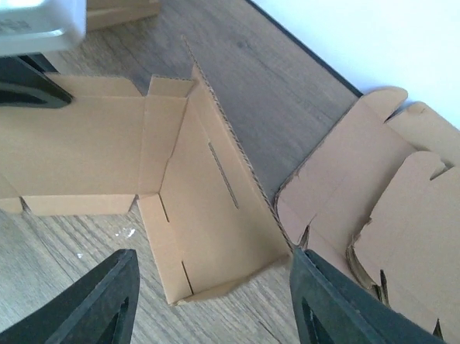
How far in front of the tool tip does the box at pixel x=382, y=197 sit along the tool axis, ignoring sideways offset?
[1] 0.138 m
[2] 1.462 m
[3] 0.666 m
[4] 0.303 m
[4]
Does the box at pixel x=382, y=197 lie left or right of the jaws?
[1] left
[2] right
[2]
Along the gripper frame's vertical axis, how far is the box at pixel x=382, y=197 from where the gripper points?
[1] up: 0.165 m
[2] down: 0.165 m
[2]
